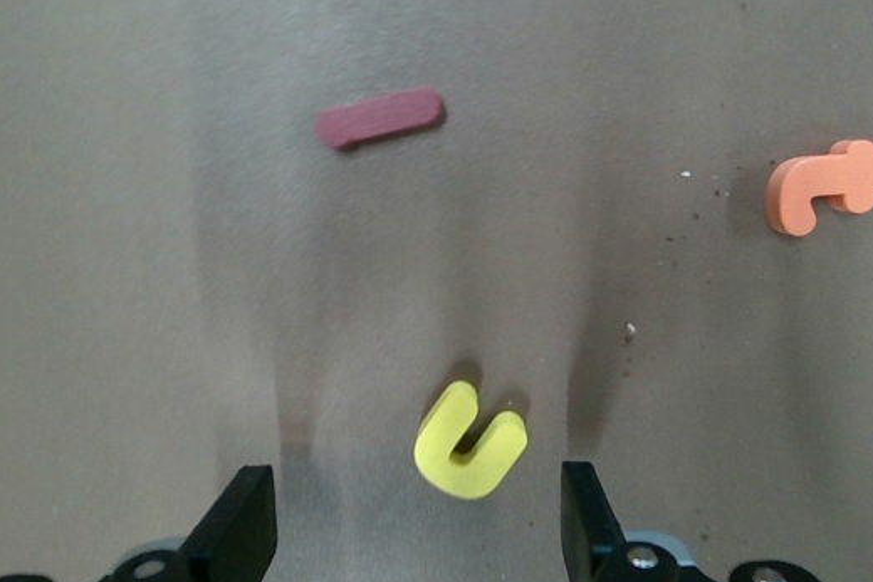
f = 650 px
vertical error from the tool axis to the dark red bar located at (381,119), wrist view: 92 mm up
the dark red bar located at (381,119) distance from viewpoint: 151 mm
